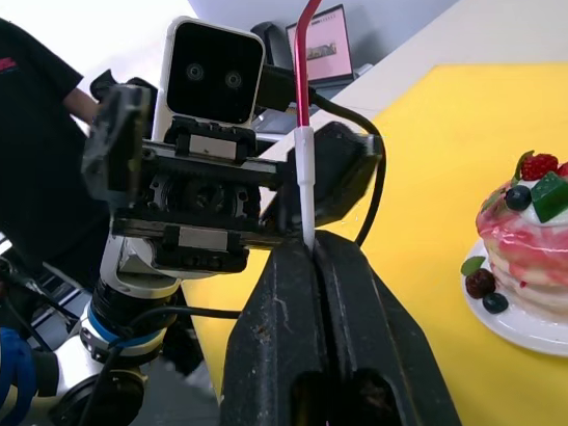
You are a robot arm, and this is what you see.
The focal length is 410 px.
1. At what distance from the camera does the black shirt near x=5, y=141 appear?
0.923 meters
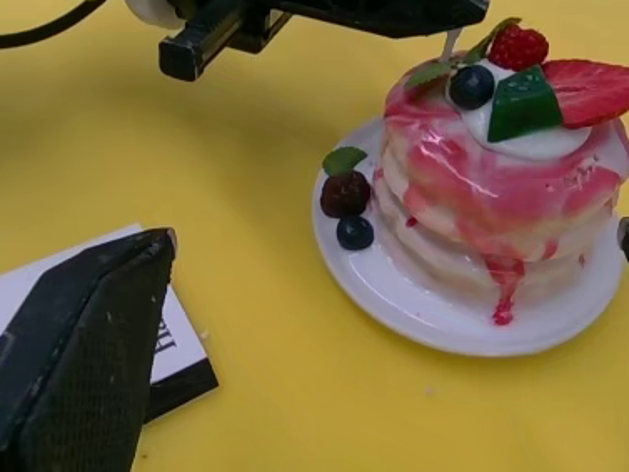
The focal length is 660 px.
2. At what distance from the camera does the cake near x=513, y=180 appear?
0.194 meters
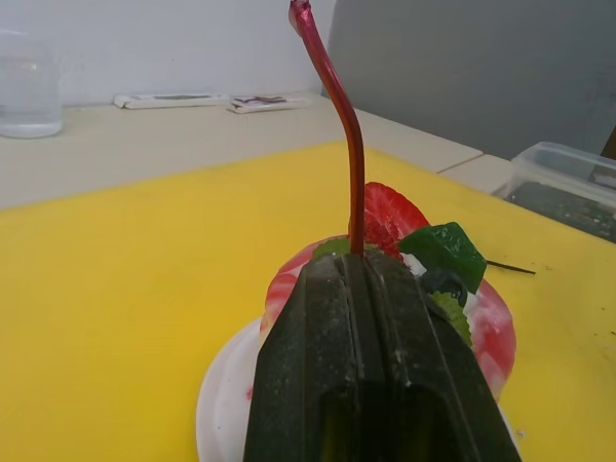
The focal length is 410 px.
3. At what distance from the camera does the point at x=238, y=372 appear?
0.166 meters
